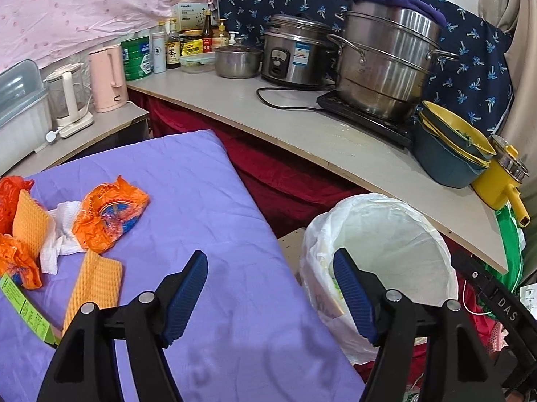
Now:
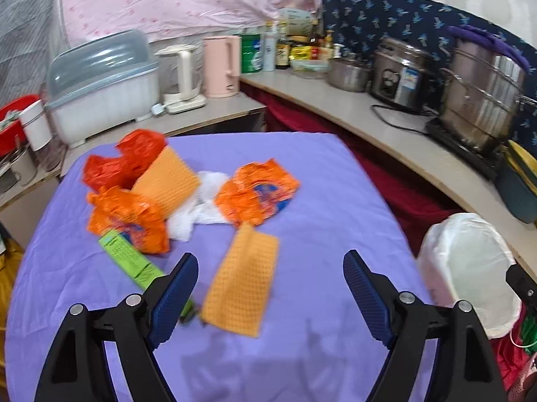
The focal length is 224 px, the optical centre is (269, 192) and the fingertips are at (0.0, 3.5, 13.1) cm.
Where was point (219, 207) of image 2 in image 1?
[76, 237]
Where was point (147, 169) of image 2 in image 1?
[15, 213]
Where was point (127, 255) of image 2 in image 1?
[13, 294]
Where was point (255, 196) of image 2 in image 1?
[99, 221]
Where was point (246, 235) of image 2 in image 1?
[90, 264]
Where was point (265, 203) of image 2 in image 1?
[110, 226]
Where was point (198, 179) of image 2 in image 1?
[47, 215]
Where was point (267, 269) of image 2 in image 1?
[110, 296]
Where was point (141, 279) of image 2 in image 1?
[22, 314]
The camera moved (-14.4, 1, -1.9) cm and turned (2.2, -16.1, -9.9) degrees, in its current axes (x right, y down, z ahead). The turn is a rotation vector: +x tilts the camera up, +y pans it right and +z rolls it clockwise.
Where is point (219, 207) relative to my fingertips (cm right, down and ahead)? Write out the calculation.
Same point in image 1: (76, 237)
Lens distortion: too large to triangulate
Depth by eye ≈ 32.1 cm
Right of the camera ≈ -7.3 cm
Down from the camera ≈ 2.3 cm
From the fingertips = (right, down, depth) − fingertips = (-7.3, 2.3, 32.1) − (0.0, 3.5, 13.1) = (-7.3, -1.2, 19.0) cm
If I closed now, would that point be between the fingertips? no
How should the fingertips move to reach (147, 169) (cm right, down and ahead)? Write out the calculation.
Same point in image 1: (15, 213)
Lens distortion: too large to triangulate
Depth by eye ≈ 27.2 cm
Right of the camera ≈ -16.6 cm
Down from the camera ≈ -3.1 cm
From the fingertips = (right, down, depth) − fingertips = (-16.6, -3.1, 27.2) − (0.0, 3.5, 13.1) = (-16.6, -6.6, 14.1) cm
If I closed now, would that point be between the fingertips? no
